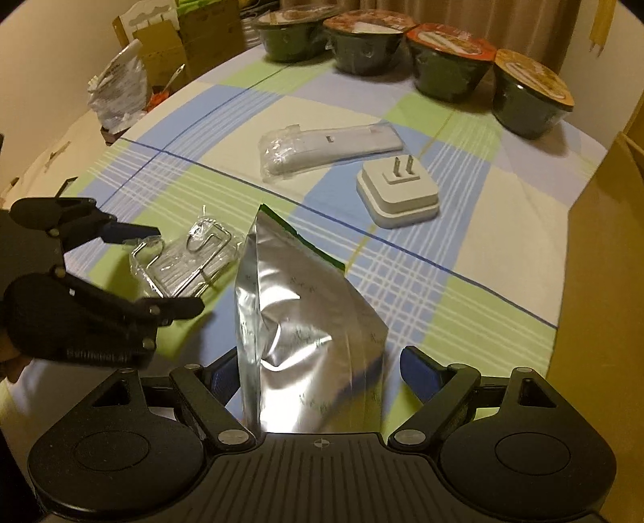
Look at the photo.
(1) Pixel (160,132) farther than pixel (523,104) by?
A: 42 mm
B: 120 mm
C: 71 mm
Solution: C
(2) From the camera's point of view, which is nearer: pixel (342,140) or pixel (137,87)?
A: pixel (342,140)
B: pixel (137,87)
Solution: A
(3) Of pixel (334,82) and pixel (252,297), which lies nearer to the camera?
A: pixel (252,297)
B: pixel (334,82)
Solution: A
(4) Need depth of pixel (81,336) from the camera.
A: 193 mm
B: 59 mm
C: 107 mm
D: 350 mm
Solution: C
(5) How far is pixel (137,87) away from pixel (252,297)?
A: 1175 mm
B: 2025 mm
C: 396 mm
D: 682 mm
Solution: A
